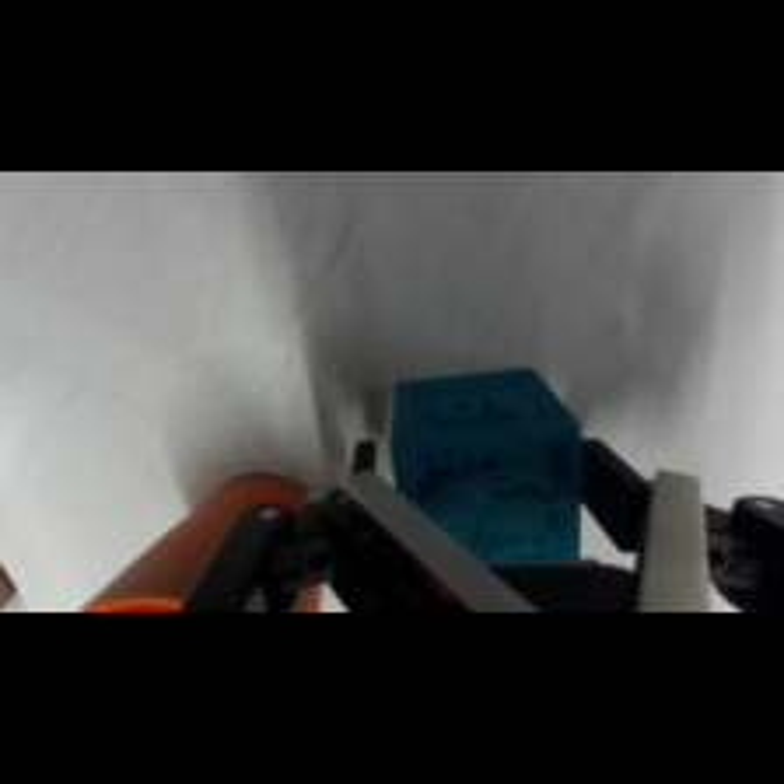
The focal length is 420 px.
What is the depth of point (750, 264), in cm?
14.7
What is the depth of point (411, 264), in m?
0.15
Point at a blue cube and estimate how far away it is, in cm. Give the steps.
Position in the image: (495, 460)
Opposite edges: (397, 467), (579, 467)
Apparent size = 579 − 397 = 182 px
Actual size ≈ 5.3 cm
Depth = focal length × actual size / apparent size = 420 × 5.3 / 182 = 12.2 cm
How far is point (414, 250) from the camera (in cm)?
15.0
